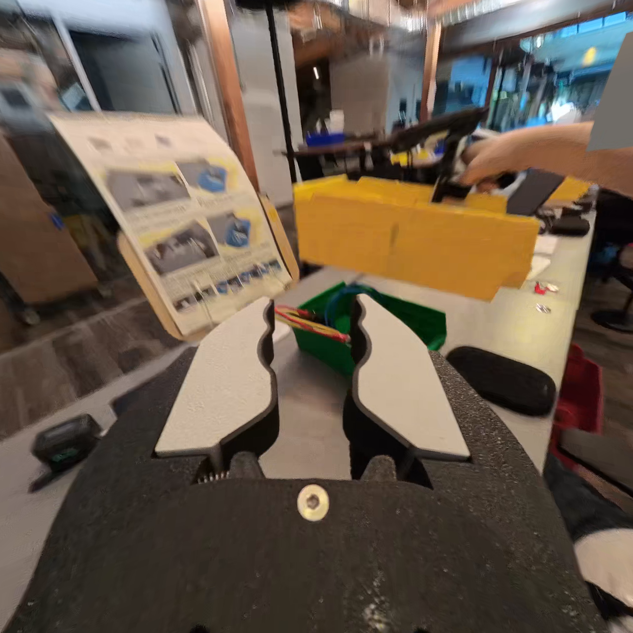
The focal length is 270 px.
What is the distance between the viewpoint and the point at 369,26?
429.5cm

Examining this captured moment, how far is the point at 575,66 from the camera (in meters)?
4.410

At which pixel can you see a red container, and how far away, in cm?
(579, 394), 108.8 cm

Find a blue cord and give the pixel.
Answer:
(342,292)

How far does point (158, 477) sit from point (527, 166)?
21.00 inches

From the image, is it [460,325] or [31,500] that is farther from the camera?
[460,325]

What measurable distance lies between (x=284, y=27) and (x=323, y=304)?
253.11 inches

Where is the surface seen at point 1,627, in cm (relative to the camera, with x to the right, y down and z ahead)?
(-35.1, 34.7, 29.6)

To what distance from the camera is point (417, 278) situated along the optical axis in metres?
0.347

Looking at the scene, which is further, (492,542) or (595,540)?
(595,540)

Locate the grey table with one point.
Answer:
(308, 428)

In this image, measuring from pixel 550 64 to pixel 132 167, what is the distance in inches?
282.32

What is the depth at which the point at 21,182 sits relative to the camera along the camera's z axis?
2.074 meters

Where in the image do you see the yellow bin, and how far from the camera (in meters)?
(411, 233), 0.318 meters

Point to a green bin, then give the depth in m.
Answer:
(325, 349), 0.571 m

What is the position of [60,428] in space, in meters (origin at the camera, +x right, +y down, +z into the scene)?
(-0.426, 0.187, 0.443)

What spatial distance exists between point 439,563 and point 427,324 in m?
0.600

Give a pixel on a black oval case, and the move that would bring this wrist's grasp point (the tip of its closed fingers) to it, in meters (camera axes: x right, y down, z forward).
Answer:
(500, 383), offset (0.344, 0.134, 0.352)

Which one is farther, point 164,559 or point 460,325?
point 460,325

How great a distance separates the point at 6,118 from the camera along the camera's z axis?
274.4 cm

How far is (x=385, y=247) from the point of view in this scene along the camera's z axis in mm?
343

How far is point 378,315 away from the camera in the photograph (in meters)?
0.112

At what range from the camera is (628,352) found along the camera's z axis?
1.471 meters
